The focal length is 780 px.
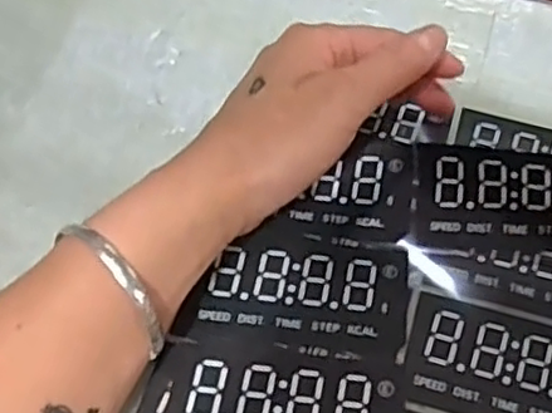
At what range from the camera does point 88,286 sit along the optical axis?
274 mm

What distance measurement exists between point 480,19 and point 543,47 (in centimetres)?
3.7

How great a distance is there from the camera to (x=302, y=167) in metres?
0.297

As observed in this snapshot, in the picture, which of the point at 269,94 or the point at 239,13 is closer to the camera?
the point at 269,94

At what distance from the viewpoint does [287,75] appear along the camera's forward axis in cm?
30.2

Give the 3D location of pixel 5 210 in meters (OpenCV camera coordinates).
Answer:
(-0.121, 0.002, 0.362)

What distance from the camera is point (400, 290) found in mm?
334

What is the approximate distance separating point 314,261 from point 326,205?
30 mm

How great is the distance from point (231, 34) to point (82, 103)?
0.280 ft

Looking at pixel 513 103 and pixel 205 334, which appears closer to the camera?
pixel 205 334

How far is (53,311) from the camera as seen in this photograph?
267 mm

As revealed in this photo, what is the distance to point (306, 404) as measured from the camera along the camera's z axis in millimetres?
307

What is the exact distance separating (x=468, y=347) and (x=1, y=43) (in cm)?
27.5

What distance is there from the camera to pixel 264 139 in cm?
29.5

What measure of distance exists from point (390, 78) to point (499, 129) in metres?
0.098

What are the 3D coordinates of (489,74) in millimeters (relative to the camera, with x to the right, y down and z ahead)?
(111, -68, 397)

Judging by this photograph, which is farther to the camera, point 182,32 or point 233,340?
point 182,32

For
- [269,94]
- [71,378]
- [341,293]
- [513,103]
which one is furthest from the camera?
[513,103]

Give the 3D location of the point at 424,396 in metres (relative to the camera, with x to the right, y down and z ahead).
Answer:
(0.059, 0.076, 0.309)

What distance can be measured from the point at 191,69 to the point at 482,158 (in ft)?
0.512

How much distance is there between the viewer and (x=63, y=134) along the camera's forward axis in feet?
1.246

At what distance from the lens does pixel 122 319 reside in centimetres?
27.9

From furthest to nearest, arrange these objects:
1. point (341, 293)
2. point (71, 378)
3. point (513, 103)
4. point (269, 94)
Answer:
point (513, 103) > point (341, 293) > point (269, 94) > point (71, 378)
